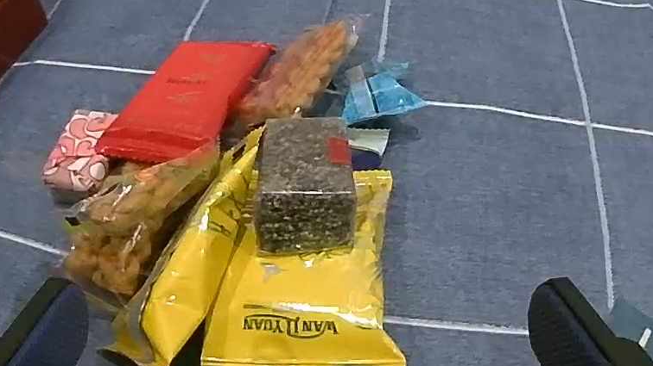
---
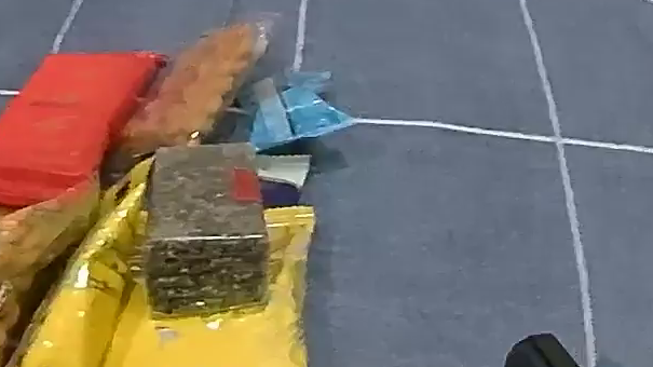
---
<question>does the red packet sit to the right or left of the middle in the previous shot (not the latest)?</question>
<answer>Left</answer>
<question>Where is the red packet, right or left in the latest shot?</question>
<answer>Left</answer>
